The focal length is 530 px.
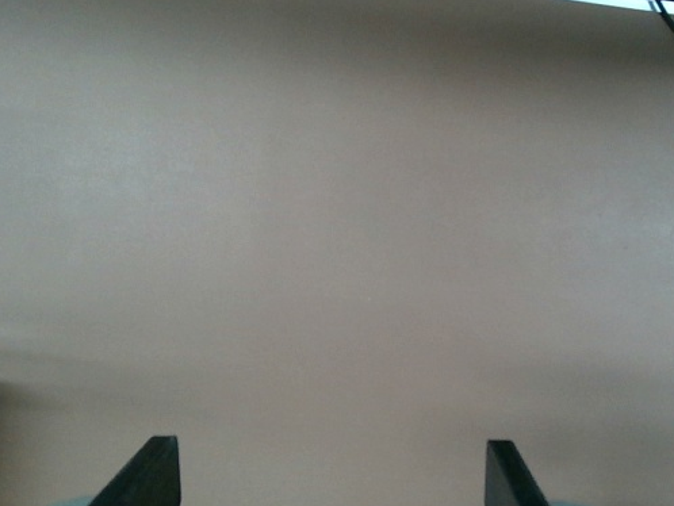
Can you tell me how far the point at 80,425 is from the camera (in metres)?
0.555

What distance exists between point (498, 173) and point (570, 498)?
0.342 metres

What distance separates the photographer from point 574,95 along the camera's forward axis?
518mm

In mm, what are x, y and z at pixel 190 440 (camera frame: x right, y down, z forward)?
(-151, 194, 547)

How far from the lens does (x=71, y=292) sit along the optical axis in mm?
556

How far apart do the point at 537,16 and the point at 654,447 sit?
1.500 feet

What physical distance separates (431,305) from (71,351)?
0.374 metres

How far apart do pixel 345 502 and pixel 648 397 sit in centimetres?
33.0

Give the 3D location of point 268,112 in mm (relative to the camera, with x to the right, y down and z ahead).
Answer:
(-69, -143, 541)

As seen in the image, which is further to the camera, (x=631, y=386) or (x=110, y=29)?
(x=110, y=29)

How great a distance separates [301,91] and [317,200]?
113 mm

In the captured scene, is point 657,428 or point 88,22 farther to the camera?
point 88,22

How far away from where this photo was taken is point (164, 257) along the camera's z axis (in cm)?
54.9

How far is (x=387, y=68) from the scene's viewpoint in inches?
20.93

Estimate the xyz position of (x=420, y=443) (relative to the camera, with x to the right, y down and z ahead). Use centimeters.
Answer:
(8.6, 19.5, 52.9)

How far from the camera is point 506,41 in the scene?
20.58 inches

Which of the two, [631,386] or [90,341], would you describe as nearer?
[631,386]

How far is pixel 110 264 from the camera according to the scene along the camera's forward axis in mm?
553

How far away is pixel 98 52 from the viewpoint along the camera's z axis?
1.816ft

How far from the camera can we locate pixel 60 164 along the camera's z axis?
1.826 feet

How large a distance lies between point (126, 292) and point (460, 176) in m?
0.363
